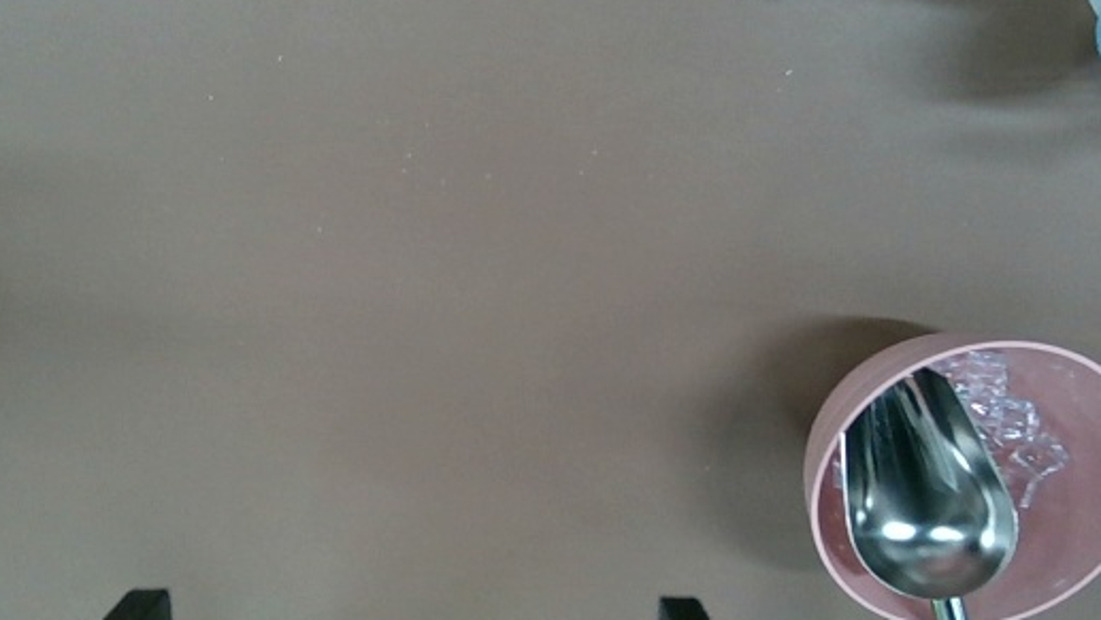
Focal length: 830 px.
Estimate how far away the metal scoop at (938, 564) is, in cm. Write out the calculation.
Physical size ≈ 8.4 cm
Edge pixels: (895, 590), (1017, 520)
Size in the image = √((1017 - 895)² + (590 - 520)²) = 141 px
Depth = focal length × physical size / size in the image = 830 × 8.4 / 141 = 49.4 cm
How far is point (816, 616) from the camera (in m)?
0.64
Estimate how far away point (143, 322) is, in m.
0.58
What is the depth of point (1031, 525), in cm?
54.9
